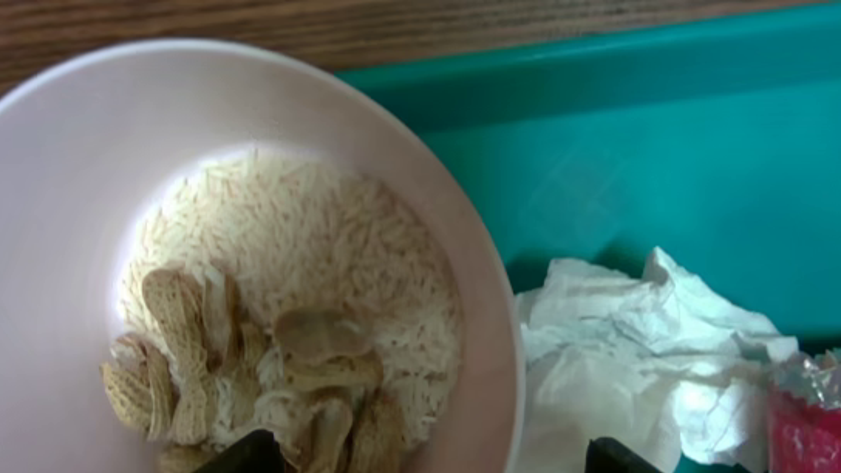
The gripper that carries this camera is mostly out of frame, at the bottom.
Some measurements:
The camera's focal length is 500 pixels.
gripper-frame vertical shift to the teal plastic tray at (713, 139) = Up 4.9 cm
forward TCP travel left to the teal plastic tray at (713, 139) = 5.5 cm
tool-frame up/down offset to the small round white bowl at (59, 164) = Up 4.9 cm
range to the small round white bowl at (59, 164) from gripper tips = 9.5 cm
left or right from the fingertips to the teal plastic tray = Right
